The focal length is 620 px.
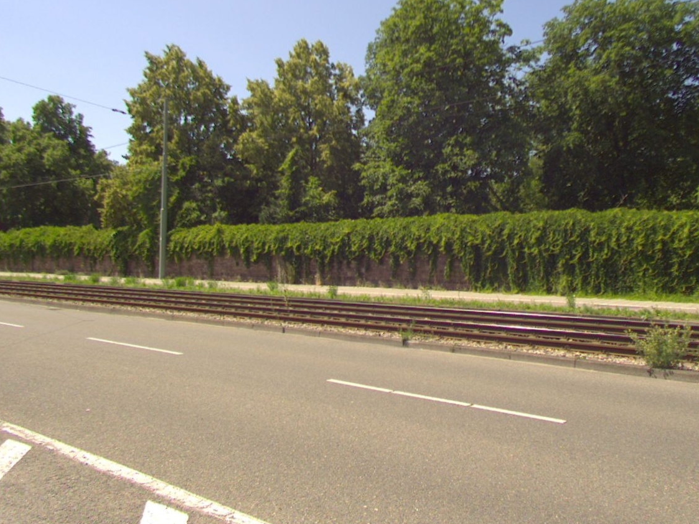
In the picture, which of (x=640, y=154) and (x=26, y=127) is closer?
(x=640, y=154)

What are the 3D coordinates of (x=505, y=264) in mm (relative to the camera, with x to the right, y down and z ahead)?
(5797, 87, 22801)

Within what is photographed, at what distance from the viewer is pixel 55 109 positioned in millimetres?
68114

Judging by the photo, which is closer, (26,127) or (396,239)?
(396,239)

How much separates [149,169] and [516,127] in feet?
77.3

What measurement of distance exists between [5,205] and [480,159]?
158 feet

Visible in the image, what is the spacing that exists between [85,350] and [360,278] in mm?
18269

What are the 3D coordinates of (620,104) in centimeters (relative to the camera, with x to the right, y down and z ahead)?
(1167, -656, 2599)

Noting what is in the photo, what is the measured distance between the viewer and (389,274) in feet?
87.5

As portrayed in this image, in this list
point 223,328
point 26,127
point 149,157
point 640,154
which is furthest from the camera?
point 26,127

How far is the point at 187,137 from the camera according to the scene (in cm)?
4339

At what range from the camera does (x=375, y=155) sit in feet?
119

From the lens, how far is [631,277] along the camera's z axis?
19.6 meters

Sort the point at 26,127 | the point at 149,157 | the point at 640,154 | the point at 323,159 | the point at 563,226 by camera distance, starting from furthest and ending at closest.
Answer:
the point at 26,127 > the point at 149,157 > the point at 323,159 > the point at 640,154 > the point at 563,226

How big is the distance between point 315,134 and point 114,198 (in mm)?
13524

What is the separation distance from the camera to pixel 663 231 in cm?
1891

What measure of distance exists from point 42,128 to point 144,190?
35.3 meters

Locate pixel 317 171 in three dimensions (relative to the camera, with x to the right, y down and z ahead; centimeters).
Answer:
(-219, -602, 4232)

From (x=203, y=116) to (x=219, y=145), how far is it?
3790mm

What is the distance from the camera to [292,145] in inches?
1537

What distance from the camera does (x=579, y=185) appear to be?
28.2 m

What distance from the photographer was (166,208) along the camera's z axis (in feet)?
125

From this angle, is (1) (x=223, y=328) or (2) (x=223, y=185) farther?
(2) (x=223, y=185)
